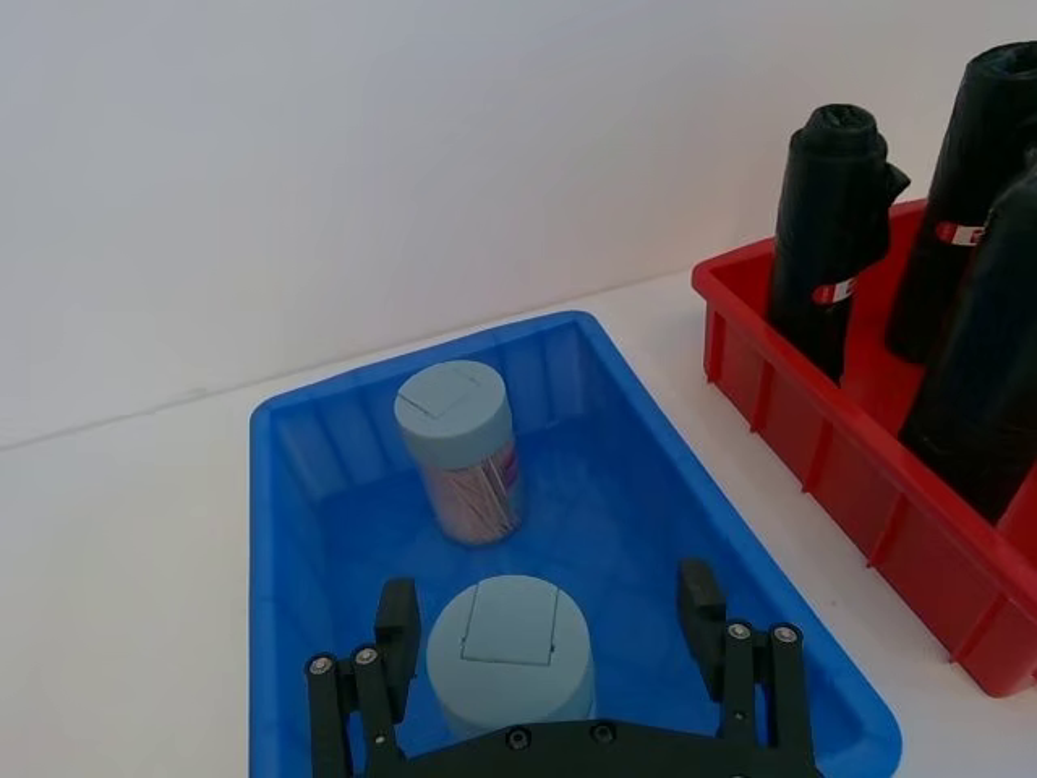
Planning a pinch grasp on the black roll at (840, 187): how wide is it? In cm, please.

4.7cm

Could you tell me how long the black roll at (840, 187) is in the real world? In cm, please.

10.5cm

